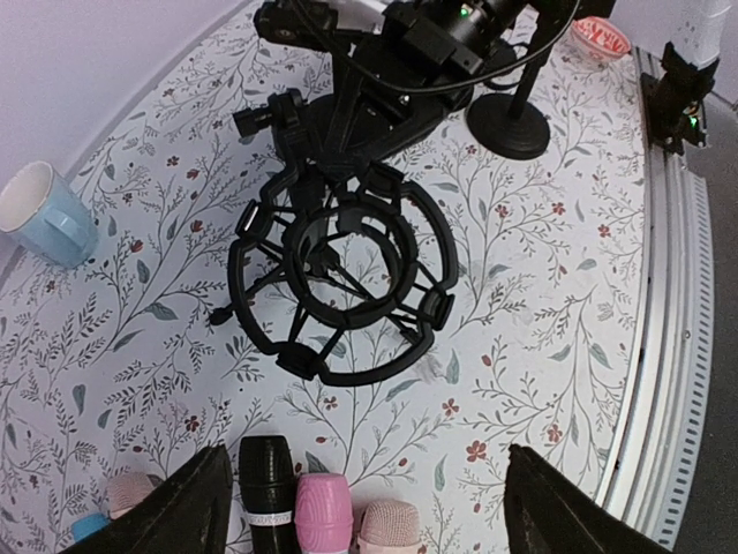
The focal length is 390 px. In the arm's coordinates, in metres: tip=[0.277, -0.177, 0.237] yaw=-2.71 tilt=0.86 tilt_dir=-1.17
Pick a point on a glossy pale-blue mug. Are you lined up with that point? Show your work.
Glossy pale-blue mug: pixel (44, 216)
Spot straight below the gripper: (359, 448)
Offset right in the picture ~ -0.295 m
Offset up in the picture ~ 0.171 m
Picture right, in the arm's axes = (cos(yaw), sin(yaw)) = (cos(-2.71), sin(-2.71)) = (-0.908, -0.418)
Picture up, in the arm's axes = (-sin(yaw), cos(yaw)) = (0.418, -0.908)
Move = offset right * picture right + offset up * picture up = -0.295 * (-0.908, -0.418) + 0.171 * (0.418, -0.908) = (0.339, -0.032) m
New position = tip + move = (0.277, -0.177) + (0.339, -0.032) = (0.616, -0.209) m
Distance to move = sqrt(0.339**2 + (-0.032)**2) = 0.341 m
Lined up (within 0.02 m)? 0.341 >= 0.02, so no
